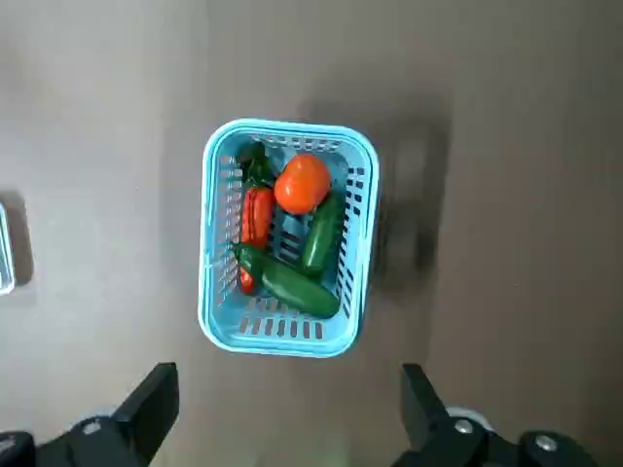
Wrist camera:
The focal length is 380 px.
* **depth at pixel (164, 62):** 54.3 cm.
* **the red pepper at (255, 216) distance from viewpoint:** 54.7 cm.
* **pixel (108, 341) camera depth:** 61.6 cm.
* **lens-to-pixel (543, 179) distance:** 58.4 cm.
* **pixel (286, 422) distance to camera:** 64.6 cm.
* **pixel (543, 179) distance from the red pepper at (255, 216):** 44.9 cm.
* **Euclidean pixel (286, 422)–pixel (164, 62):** 60.7 cm.
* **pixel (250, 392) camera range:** 63.6 cm.
